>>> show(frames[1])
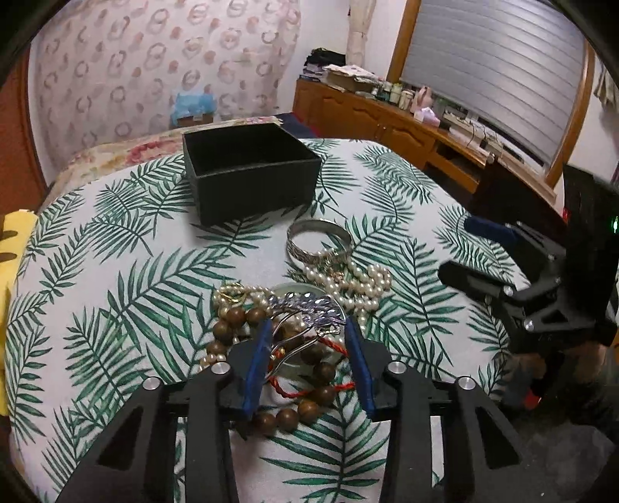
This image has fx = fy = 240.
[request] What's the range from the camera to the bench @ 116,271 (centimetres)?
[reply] Maybe 16.2 cm.
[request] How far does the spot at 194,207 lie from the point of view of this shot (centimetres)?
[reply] It's roughly 23.1 cm from the lens.
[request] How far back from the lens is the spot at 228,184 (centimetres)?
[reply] Close to 19.1 cm.
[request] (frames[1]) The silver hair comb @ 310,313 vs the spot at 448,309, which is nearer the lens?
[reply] The silver hair comb @ 310,313.
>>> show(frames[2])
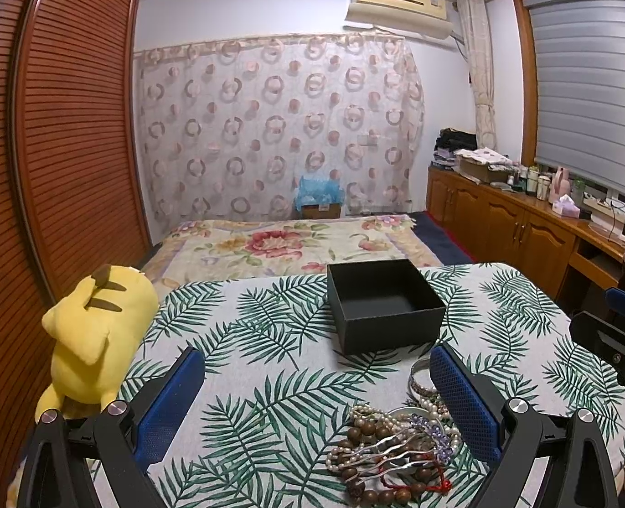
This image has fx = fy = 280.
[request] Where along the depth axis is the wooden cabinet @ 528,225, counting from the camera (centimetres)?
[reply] The camera is 121.3 cm from the wooden cabinet @ 528,225.
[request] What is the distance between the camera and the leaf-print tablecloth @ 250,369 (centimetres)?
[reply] Roughly 30.0 cm.
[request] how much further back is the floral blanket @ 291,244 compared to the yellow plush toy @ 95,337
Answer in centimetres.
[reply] by 89.2 cm
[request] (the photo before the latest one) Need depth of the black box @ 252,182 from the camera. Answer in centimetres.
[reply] It's roughly 20.3 cm from the lens.
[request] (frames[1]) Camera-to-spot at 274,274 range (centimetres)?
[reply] Looks like 19.4 cm.
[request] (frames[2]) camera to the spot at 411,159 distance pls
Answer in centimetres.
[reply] 216.2 cm, roughly.
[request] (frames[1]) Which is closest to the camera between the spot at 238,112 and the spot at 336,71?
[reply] Going with the spot at 336,71.
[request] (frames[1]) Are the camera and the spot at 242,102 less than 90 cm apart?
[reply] no
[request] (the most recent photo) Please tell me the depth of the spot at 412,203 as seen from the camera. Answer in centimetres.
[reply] 234.1 cm, roughly.
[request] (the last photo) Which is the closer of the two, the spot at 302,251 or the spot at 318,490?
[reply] Looks like the spot at 318,490.
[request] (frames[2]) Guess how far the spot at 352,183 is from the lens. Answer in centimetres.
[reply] Looks like 222.3 cm.
